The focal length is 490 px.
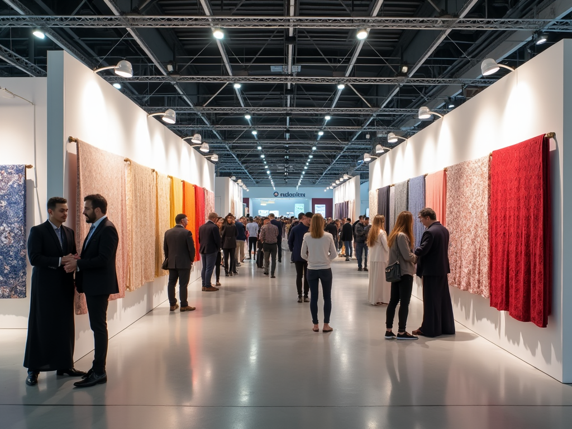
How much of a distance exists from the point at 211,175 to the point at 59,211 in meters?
11.0

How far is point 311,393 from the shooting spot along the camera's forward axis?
4.23 meters

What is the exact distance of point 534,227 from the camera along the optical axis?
4859 millimetres

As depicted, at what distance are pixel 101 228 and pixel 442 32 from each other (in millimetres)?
7251

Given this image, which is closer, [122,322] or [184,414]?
[184,414]

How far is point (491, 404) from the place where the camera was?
13.2 feet

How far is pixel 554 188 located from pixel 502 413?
7.38 feet

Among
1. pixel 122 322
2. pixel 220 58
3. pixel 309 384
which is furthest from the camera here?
pixel 220 58

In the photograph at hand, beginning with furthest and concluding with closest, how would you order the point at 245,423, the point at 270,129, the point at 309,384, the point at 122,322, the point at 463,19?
the point at 270,129 → the point at 463,19 → the point at 122,322 → the point at 309,384 → the point at 245,423

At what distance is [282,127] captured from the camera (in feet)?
57.5

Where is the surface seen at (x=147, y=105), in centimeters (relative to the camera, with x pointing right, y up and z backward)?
(-411, 325, -1448)

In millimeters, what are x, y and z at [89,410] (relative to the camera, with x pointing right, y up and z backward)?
(-1556, -1547, -3846)

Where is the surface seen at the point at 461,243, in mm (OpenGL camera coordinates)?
(2521, -422, -7008)

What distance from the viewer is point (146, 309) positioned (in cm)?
793

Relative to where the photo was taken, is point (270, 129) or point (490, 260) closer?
point (490, 260)

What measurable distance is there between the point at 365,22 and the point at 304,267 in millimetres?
4545

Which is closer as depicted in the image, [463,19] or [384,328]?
[384,328]

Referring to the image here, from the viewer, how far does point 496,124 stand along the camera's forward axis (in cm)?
616

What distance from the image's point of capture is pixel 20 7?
8.06m

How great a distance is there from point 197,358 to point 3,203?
3739 mm

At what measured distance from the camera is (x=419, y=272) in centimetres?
629

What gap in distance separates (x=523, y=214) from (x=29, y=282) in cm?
645

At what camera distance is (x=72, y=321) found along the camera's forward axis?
182 inches
